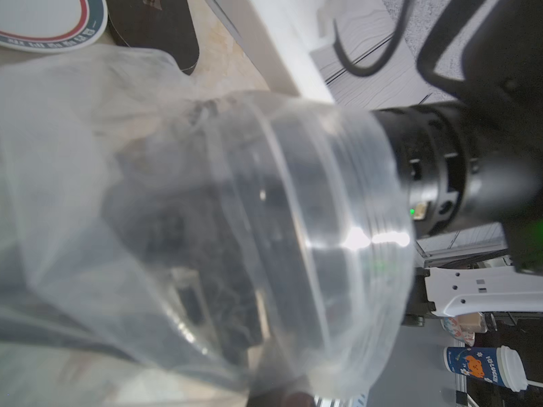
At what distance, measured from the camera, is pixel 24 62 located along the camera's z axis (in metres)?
0.230

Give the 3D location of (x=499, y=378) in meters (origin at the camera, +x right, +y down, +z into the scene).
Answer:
(0.529, 0.380, 0.517)

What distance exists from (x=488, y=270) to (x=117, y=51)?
54.3 cm

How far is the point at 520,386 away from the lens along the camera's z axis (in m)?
0.518

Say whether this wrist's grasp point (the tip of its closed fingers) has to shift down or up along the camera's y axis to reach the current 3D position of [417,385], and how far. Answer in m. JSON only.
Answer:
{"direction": "down", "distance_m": 0.339}

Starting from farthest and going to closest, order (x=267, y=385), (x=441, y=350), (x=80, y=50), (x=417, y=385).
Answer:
(x=441, y=350) > (x=417, y=385) > (x=80, y=50) > (x=267, y=385)

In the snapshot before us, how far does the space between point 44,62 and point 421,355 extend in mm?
843

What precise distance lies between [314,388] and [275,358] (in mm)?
24

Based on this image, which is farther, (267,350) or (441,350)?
(441,350)

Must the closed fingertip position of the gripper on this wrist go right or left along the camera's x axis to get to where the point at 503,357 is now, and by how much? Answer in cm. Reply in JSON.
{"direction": "right", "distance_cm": 54.4}

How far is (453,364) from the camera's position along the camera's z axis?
0.593 m

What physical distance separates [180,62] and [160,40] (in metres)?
0.033

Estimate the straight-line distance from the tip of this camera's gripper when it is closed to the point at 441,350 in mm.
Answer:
781

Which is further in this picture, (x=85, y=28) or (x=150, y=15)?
(x=150, y=15)

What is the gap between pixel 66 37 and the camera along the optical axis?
25.6 cm

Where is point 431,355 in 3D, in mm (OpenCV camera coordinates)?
(422, 374, 590)

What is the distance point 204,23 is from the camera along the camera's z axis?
1.358 feet

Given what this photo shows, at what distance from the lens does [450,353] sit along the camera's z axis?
60.9 centimetres

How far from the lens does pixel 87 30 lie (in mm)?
268

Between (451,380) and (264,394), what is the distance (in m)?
0.850

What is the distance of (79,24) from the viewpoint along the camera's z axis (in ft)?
0.876

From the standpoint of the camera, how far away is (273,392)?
63 mm

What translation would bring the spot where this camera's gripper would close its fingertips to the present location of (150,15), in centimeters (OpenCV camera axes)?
(-16.6, -29.7, 22.7)

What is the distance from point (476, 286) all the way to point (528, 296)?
47 mm

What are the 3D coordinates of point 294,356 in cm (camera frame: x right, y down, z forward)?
(0.8, 5.2, 8.1)

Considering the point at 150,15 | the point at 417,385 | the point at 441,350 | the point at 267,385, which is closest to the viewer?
the point at 267,385

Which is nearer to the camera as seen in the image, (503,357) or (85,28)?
(85,28)
